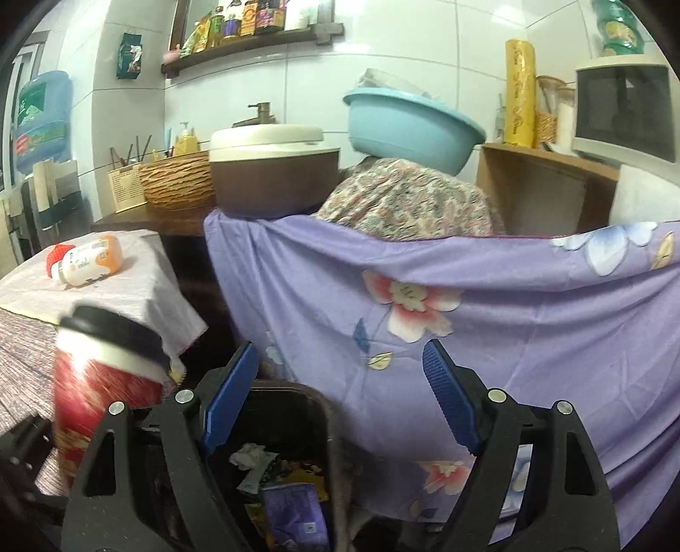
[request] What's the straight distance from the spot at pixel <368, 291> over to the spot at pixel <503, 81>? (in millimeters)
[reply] Roughly 900 mm.
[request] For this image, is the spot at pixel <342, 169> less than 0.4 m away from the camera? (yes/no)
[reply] No.
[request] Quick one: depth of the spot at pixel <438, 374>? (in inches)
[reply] Roughly 3.7 in from the viewpoint.
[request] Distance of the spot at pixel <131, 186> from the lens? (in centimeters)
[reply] 65.3 cm, roughly.
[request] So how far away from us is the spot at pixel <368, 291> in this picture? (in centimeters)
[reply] It's roughly 41.5 cm from the lens.
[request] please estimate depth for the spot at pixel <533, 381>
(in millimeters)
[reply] 220 mm, roughly.
